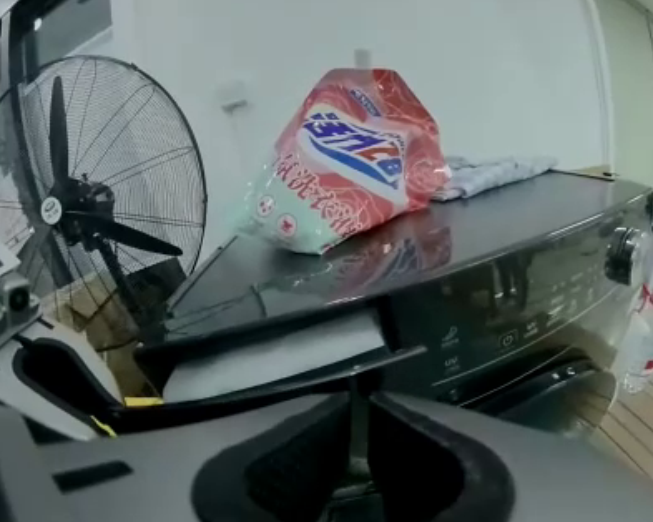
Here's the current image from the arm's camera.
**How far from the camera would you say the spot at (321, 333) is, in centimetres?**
Close to 17.9 centimetres.

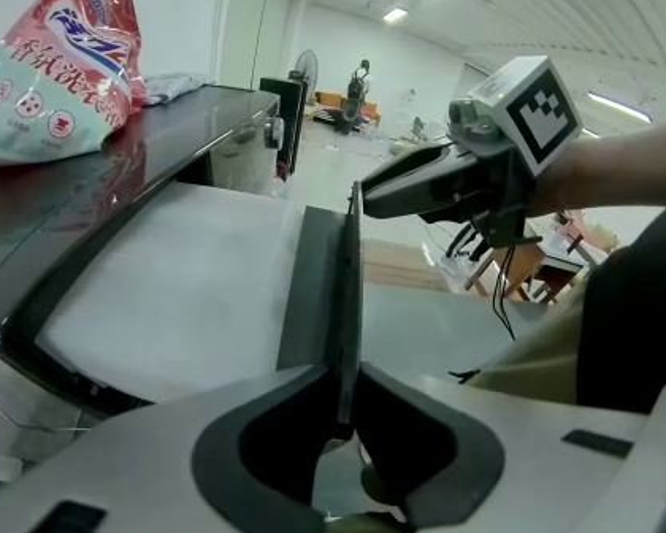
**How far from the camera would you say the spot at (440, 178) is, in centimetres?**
Close to 16.5 centimetres.

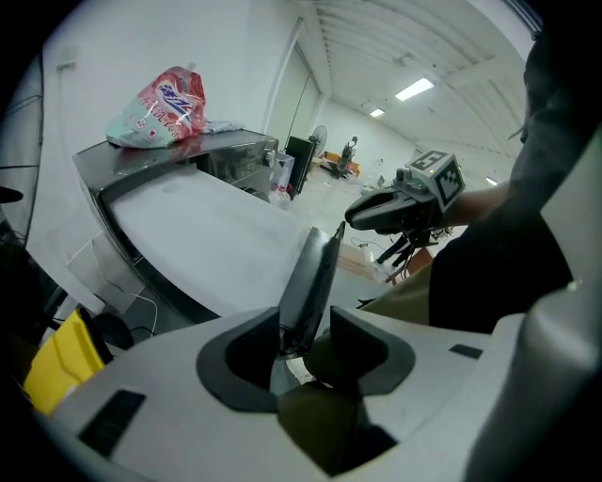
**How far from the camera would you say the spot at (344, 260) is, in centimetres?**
Close to 167.0 centimetres.

